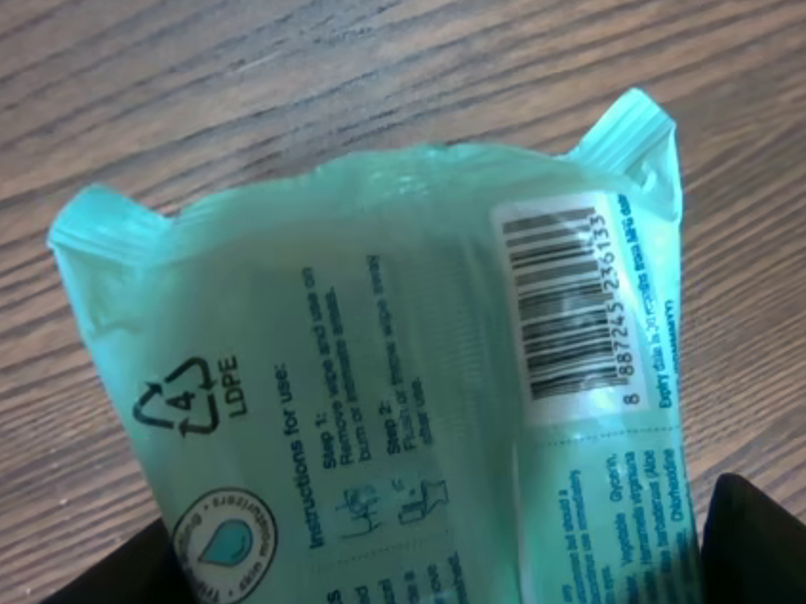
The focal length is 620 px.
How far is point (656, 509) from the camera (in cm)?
7.8
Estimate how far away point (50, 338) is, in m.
0.165
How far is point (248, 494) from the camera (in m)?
0.070
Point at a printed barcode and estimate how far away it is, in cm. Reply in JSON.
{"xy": [561, 258], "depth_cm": 7.7}
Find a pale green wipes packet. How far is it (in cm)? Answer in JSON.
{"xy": [378, 334], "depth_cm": 7.2}
